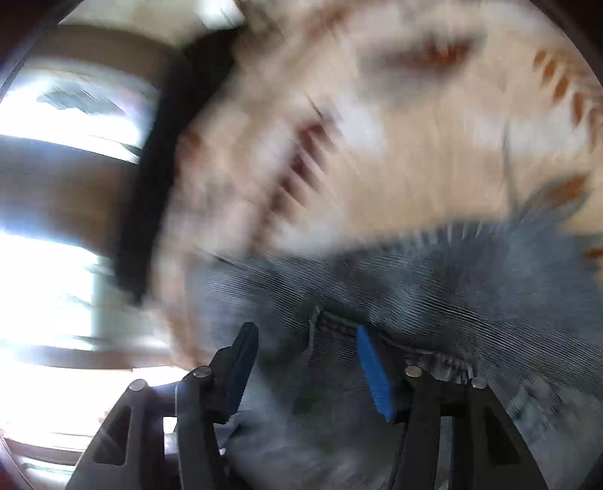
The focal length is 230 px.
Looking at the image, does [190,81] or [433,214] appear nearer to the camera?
[433,214]

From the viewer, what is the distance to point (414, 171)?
0.139 metres

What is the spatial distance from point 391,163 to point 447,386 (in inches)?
5.79

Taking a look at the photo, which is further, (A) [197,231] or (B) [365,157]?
(A) [197,231]

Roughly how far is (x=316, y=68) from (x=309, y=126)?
0.362ft

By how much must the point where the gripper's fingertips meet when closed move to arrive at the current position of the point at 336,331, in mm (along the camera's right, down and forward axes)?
(20, 9, 22)

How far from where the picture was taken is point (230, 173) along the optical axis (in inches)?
10.31

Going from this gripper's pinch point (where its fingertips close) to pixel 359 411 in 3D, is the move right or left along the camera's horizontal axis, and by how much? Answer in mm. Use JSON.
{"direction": "right", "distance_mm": 34}

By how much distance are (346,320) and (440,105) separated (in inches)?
7.07

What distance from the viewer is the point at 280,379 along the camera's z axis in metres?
0.165

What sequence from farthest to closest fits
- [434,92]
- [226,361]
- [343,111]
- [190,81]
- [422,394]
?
[190,81]
[343,111]
[434,92]
[226,361]
[422,394]

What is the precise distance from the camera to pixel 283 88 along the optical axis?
23.2 cm

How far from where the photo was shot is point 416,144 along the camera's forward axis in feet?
0.455

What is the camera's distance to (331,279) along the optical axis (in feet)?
0.531

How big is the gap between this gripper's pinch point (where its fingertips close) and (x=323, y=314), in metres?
0.033

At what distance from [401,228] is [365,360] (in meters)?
0.087

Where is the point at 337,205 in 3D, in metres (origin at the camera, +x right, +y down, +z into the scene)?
(0.025, -0.047, 0.177)

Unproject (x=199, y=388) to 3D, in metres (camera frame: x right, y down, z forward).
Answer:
(-0.037, 0.044, 0.067)

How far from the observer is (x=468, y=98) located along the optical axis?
0.360ft

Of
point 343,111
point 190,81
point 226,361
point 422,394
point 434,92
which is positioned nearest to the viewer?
point 422,394

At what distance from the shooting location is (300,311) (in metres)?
0.172

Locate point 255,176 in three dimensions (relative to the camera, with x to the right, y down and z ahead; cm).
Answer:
(-5.7, -9.9, 24.5)

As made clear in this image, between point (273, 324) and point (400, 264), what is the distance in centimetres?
11.0

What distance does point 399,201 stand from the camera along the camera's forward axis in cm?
14.5

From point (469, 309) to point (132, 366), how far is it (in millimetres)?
1269

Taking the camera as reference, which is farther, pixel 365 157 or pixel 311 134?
pixel 311 134

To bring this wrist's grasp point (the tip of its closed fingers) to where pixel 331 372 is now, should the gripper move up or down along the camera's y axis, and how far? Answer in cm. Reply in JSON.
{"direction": "down", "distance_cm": 3.7}
